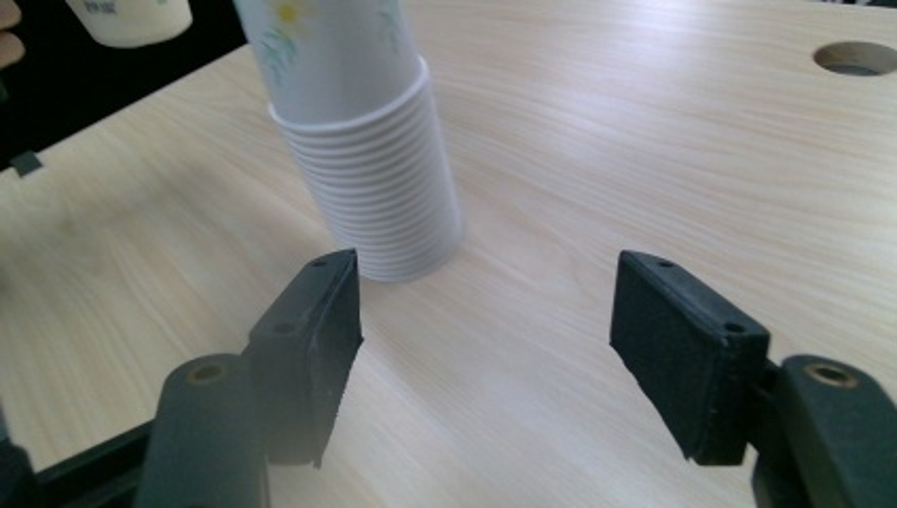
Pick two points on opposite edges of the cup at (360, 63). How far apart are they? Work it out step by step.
True size ~ 6.3 cm
Edges: (259, 63), (419, 63)
Size in the image = 419 - 259 = 160 px
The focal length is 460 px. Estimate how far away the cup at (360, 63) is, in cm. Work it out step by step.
Distance from the camera = focal length * true size / size in the image = 460 * 6.3 / 160 = 18.1 cm
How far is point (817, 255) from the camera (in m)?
0.221
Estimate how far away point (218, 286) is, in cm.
27.8
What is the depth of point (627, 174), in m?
0.280
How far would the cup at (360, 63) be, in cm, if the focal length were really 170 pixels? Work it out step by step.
Distance from the camera = focal length * true size / size in the image = 170 * 6.3 / 160 = 6.7 cm
